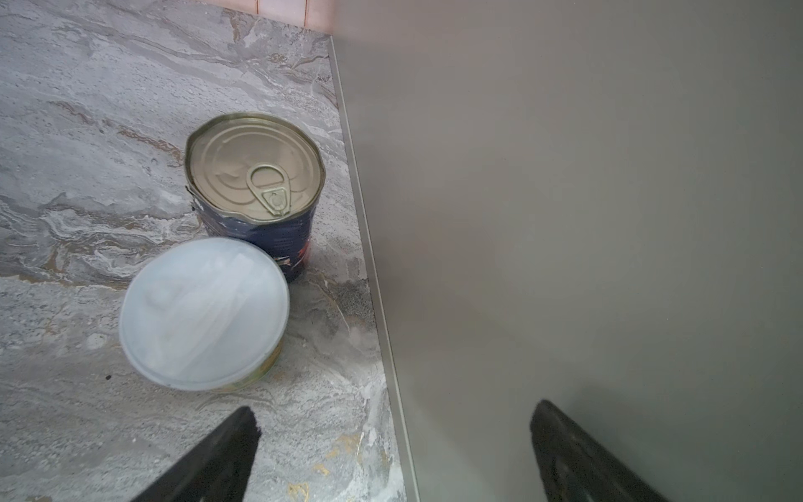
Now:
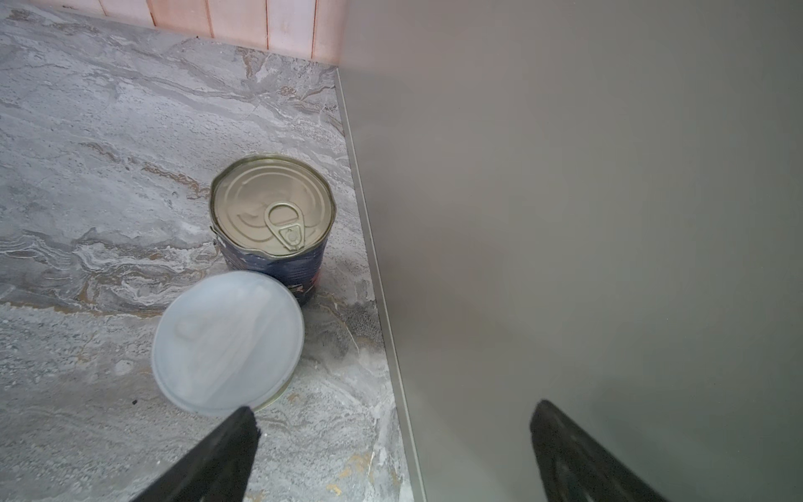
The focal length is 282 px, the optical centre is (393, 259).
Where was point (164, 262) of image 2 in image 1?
[141, 232]
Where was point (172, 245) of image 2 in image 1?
[151, 214]
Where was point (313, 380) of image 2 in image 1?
[301, 359]
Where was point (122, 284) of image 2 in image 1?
[95, 253]
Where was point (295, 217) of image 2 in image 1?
[280, 181]
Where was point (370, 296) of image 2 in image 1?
[362, 275]
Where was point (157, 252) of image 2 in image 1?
[134, 222]
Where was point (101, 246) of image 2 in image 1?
[71, 213]
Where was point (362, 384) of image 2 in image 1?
[352, 363]
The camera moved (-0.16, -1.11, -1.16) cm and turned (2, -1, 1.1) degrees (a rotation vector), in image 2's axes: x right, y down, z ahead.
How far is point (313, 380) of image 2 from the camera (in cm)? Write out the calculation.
In image 1: (301, 359)
Lens distortion: small
With the camera's turn undone = (301, 359) rotated by (-2, 1, -1.1) degrees = (307, 371)
Disparity in y = 371 − 380 = -9 px, too small to triangulate
Depth by eye ≈ 23.9 cm
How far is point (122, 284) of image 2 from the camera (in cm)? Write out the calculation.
In image 1: (95, 253)
Lens distortion: small
With the camera's turn undone = (95, 253) rotated by (-2, 1, -1.1) degrees = (105, 268)
Disparity in x = 105 − 122 = -17 px
Pixels from centre = 105 − 393 = -288 px
Depth = (focal length × move right − pixels from centre × move ahead) ÷ disparity = (282 × (-0.16) − (-288) × (-1.16)) ÷ (-17) = (-45.12 − 334.08) ÷ (-17) = -379.2 ÷ (-17) = 22.3 cm
